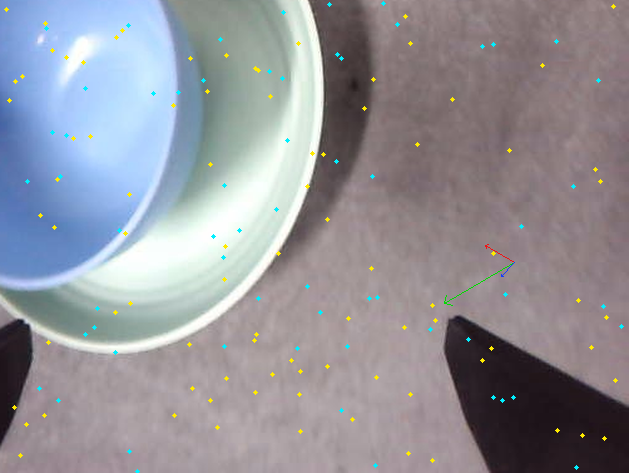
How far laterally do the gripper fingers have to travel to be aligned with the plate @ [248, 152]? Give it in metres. Best guess: 0.004m to the right.
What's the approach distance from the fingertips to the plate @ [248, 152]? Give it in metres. 0.126m ahead.
